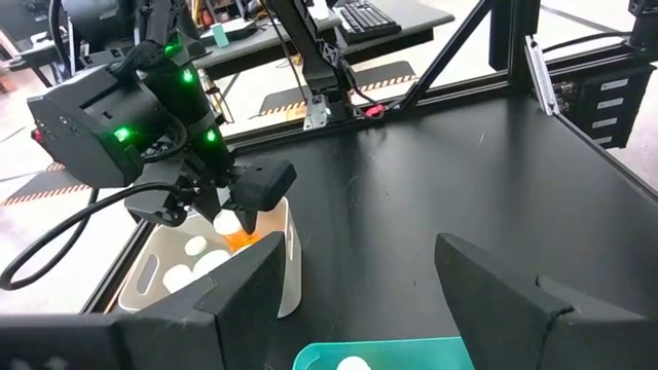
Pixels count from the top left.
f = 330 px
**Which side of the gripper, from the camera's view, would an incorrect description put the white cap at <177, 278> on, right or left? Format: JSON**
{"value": "right"}

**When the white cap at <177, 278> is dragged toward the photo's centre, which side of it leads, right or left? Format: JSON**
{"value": "right"}

